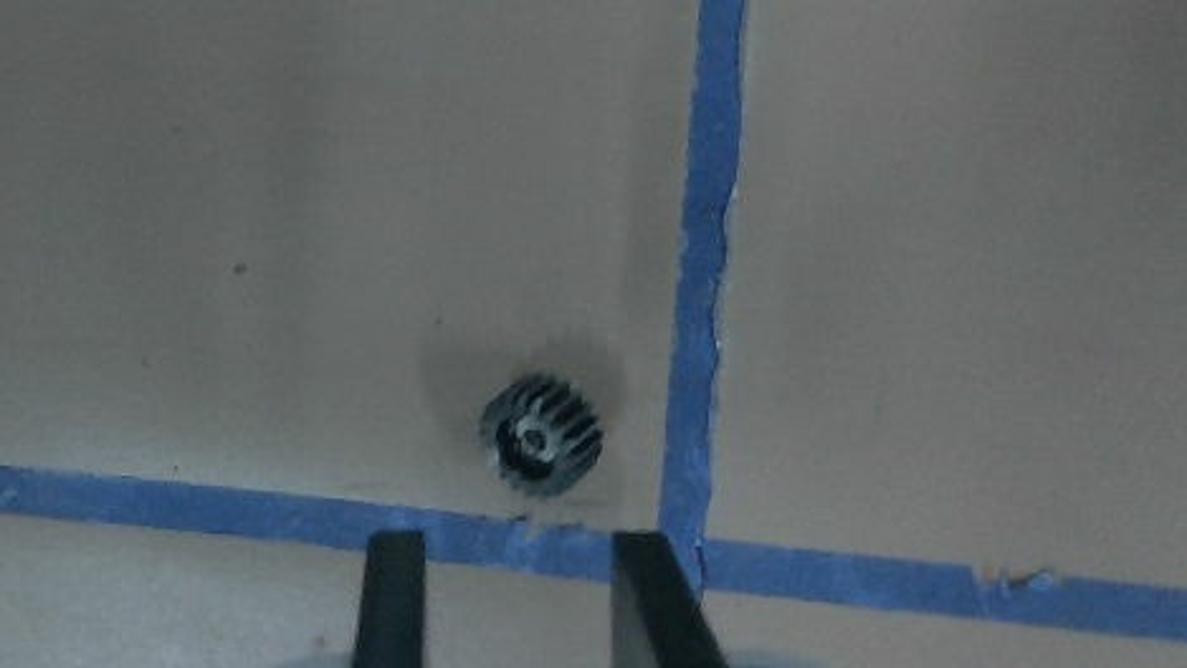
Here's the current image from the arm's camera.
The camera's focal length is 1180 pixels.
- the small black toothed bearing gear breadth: 0.023 meters
